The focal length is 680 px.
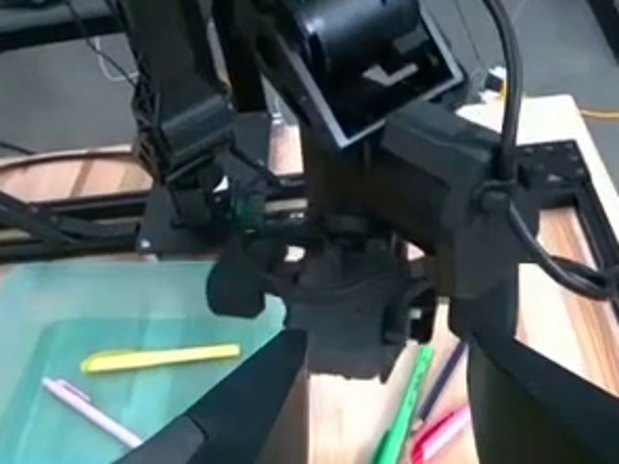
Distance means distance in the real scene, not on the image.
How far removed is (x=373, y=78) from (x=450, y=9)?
2730 mm

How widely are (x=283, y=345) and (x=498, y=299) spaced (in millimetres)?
295

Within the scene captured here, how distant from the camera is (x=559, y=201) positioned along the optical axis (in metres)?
0.664

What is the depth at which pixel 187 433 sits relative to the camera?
0.225 feet

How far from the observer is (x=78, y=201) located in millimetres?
754

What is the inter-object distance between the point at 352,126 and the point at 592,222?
391mm

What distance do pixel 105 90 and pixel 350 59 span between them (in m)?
2.557

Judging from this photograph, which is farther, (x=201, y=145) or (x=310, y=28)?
(x=201, y=145)

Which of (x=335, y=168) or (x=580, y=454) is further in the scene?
(x=335, y=168)

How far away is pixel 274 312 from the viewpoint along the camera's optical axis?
2.018 feet

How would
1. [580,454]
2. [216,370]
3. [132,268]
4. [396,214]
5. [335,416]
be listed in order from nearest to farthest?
[580,454]
[396,214]
[335,416]
[216,370]
[132,268]

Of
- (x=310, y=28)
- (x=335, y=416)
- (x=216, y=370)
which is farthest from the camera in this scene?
(x=216, y=370)

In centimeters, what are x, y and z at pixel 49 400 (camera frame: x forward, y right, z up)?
(58.6, -22.3, -14.5)

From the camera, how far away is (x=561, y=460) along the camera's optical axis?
0.072m

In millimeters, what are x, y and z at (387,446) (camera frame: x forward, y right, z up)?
(497, 58, -158)

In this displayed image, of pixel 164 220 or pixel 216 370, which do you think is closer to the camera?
pixel 216 370

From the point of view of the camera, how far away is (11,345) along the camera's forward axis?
1.968ft

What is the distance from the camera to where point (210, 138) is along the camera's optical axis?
1.988ft

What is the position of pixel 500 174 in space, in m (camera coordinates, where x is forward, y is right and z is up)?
(0.311, 0.089, 0.027)

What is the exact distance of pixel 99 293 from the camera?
2.083 ft

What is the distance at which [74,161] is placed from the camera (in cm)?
83.6

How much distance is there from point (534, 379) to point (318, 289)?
0.976ft

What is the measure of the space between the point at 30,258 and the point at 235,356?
10.75 inches
